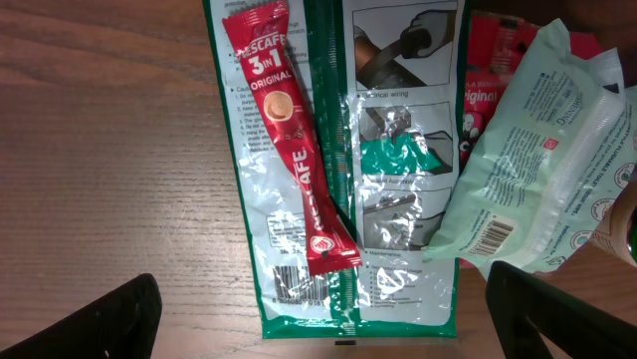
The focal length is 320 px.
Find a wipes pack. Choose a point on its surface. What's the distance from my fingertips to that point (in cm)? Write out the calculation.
Where the fingertips would meet: pixel (314, 297), depth ≈ 9.5 cm
Wipes pack: pixel (528, 188), depth ≈ 16.4 cm
Forward = object depth − fingertip depth = 16.4 − 9.5 = 6.9 cm
Right of the fingertips ≈ 10.9 cm
Down from the fingertips ≈ -2.9 cm
Distance = √(forward² + right² + down²) = √(6.9² + 10.9² + (-2.9)²) = 13.2 cm
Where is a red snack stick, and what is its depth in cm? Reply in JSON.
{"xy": [257, 26], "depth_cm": 16.1}
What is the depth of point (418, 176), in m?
0.18
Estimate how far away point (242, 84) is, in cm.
17.7
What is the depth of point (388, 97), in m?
0.17
